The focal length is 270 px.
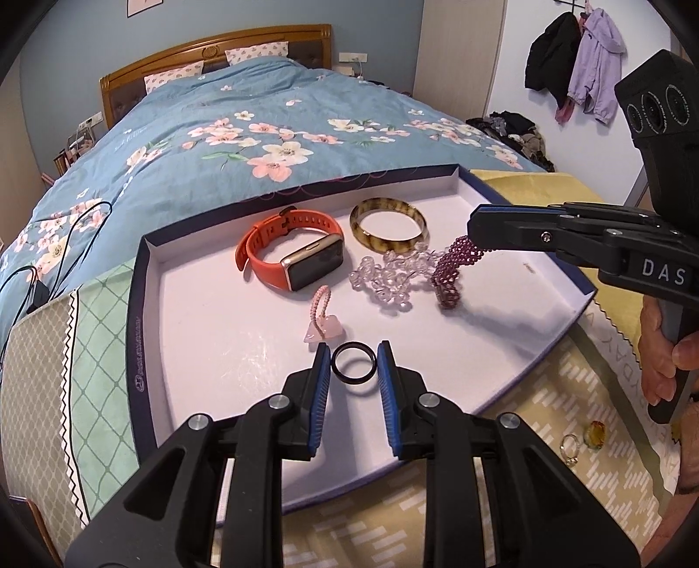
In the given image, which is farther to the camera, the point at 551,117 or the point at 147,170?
the point at 551,117

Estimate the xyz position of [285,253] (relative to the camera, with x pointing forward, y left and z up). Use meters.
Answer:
(0.188, 0.047, 0.020)

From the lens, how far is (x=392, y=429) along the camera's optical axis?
7.4cm

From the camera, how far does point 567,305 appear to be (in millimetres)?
172

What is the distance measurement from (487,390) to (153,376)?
186 millimetres

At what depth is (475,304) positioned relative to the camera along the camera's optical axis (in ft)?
0.56

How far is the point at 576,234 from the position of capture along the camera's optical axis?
7.7 cm

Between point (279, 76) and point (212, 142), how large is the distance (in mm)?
1196

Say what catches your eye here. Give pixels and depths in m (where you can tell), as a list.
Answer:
- tortoiseshell bangle [389,225]
- clear bead bracelet [386,279]
- patterned cloth [546,437]
- orange smartwatch [291,251]
- pink charm [323,325]: 0.148 m
- blue floral bedspread [261,139]: 0.477 m

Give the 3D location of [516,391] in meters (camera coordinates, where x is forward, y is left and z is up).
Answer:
(0.130, -0.098, -0.066)

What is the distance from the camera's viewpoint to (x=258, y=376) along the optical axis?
0.425 feet

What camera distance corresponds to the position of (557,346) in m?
0.15

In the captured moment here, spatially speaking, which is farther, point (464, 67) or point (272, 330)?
point (464, 67)

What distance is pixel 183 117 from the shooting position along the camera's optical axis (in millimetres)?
591

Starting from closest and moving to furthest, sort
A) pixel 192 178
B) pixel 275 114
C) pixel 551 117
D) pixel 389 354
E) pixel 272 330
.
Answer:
pixel 389 354 < pixel 272 330 < pixel 192 178 < pixel 275 114 < pixel 551 117

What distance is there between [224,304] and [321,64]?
2.19 m

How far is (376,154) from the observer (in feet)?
1.57

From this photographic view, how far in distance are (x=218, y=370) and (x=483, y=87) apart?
7.244 ft
